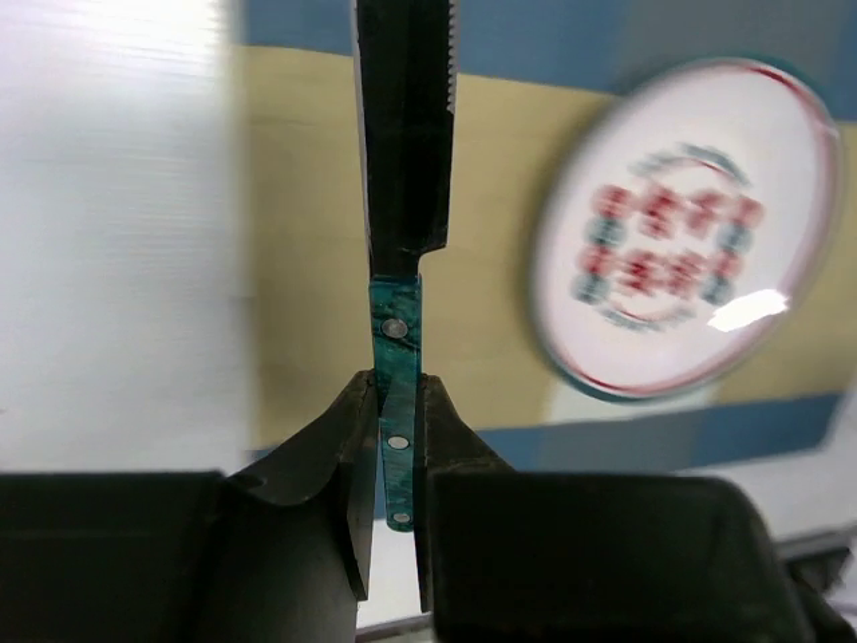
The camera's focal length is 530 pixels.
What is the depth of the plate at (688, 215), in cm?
28.9
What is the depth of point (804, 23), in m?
0.276
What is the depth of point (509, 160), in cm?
25.8
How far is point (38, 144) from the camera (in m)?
0.202
